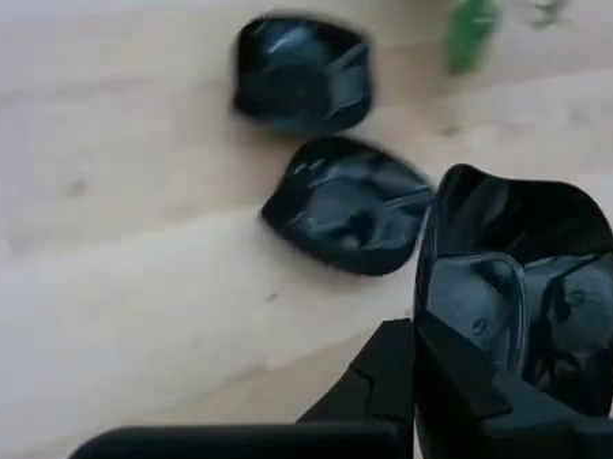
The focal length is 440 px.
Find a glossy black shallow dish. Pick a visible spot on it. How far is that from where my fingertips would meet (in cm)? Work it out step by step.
Where the fingertips would meet: pixel (405, 327), depth ≈ 11.0 cm
Glossy black shallow dish: pixel (301, 63), depth ≈ 26.0 cm
Ahead = object depth − fingertip depth = 26.0 − 11.0 = 15.0 cm
Right of the fingertips ≈ -4.7 cm
Down from the fingertips ≈ -13.0 cm
Total distance = √(ahead² + right² + down²) = √(15.0² + (-4.7)² + (-13.0)²) = 20.4 cm
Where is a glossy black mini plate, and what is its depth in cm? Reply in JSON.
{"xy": [519, 230], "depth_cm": 13.3}
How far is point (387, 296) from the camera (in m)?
0.273
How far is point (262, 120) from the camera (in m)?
0.250
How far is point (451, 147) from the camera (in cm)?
32.0
